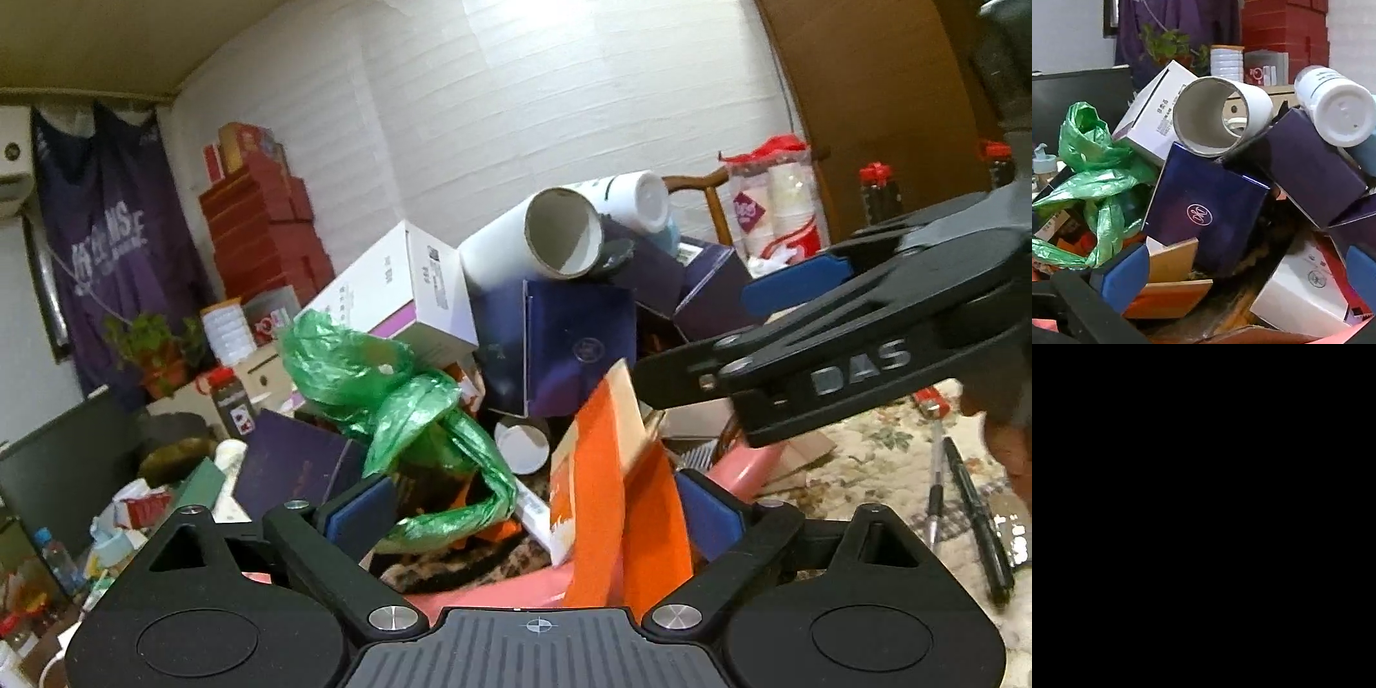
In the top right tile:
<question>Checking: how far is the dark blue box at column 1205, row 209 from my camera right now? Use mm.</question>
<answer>Close to 197mm.</answer>
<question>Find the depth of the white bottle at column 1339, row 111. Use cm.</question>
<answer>Its depth is about 18.5cm.</answer>
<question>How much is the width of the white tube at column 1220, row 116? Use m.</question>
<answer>Maybe 0.048m.</answer>
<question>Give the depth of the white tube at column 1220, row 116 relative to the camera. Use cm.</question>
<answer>Estimated at 19.2cm.</answer>
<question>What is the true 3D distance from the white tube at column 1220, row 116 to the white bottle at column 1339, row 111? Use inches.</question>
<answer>Estimated: 2.4in.</answer>
